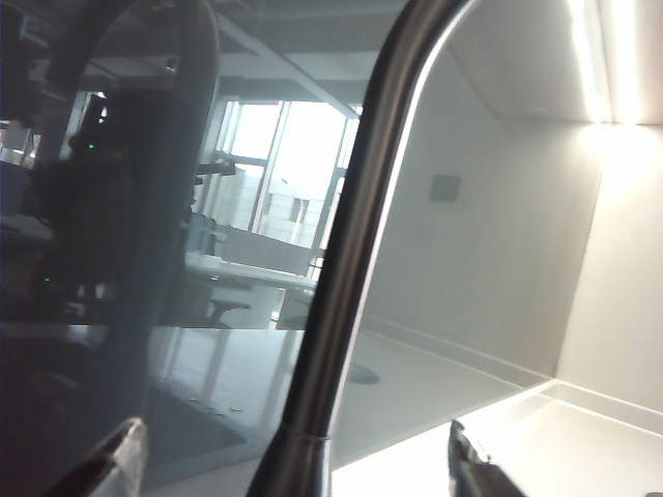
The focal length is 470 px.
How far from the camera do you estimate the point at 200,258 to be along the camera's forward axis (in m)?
0.255

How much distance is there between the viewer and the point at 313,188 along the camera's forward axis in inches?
12.71

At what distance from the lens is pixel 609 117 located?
1.133 meters

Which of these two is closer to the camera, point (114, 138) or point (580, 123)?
point (114, 138)

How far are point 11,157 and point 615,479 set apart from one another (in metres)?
0.824

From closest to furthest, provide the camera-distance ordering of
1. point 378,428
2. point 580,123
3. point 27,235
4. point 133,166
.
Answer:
point 27,235, point 133,166, point 378,428, point 580,123

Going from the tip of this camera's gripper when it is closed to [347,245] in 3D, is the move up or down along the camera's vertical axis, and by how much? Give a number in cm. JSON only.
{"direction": "up", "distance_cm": 4.0}

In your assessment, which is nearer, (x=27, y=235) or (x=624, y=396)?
(x=27, y=235)

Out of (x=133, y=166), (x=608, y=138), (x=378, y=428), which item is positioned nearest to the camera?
(x=133, y=166)

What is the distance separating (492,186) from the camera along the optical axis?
613mm

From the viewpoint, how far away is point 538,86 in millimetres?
691

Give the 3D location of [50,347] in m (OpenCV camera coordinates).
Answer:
(-0.121, 0.041, 0.197)

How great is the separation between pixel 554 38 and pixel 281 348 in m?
0.663

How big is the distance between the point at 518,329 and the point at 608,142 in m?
0.647

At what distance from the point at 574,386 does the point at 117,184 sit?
1.171 m

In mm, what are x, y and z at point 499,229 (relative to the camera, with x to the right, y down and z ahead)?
(224, -29, 661)

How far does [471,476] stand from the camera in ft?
0.271

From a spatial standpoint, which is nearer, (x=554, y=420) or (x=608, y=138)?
(x=554, y=420)

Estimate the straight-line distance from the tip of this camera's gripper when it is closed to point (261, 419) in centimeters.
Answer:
24.5

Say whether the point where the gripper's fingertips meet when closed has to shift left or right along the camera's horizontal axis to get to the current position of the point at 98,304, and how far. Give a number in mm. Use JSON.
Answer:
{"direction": "left", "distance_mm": 99}

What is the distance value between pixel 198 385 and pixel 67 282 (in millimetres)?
103

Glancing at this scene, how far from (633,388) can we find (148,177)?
1.168 m

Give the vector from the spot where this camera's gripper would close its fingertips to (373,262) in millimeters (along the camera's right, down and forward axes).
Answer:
(24, -32, 114)

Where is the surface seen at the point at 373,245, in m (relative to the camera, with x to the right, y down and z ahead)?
(0.015, -0.002, 0.207)

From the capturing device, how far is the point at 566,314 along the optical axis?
111.6 centimetres

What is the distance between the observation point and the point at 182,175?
0.775 feet

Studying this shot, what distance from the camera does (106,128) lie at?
7.94 inches
